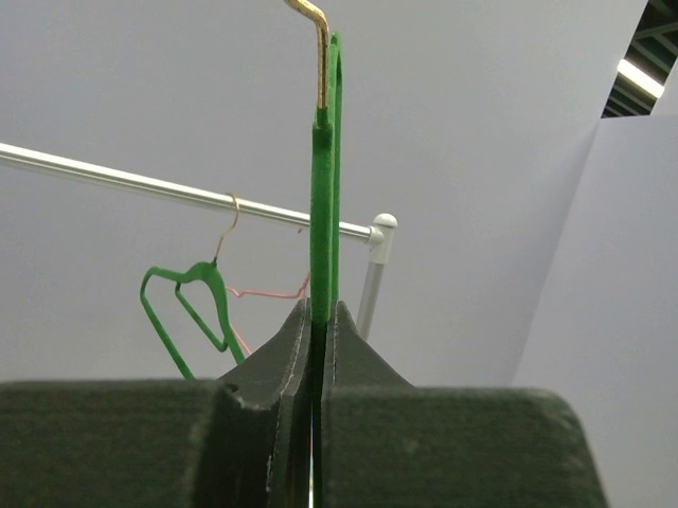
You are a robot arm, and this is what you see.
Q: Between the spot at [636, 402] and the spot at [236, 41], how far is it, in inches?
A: 38.5
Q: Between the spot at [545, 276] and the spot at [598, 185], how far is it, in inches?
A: 9.5
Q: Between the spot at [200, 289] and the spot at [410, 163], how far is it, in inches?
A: 17.6
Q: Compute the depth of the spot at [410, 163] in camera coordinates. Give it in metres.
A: 0.790
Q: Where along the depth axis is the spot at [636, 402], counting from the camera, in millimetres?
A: 807
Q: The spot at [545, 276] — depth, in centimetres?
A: 101.5
